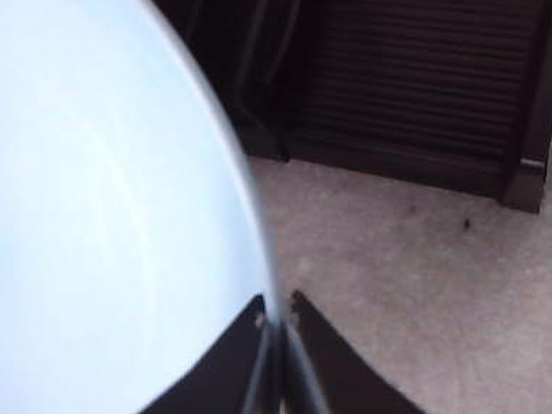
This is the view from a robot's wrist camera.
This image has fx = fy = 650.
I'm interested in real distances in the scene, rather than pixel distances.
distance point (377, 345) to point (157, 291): 16.1 centimetres
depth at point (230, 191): 13.6 centimetres
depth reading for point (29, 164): 16.0 centimetres
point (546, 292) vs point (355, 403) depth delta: 18.2 centimetres
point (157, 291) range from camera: 15.4 centimetres
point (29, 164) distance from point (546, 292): 21.0 centimetres
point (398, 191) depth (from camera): 29.9 centimetres
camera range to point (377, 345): 29.1 centimetres
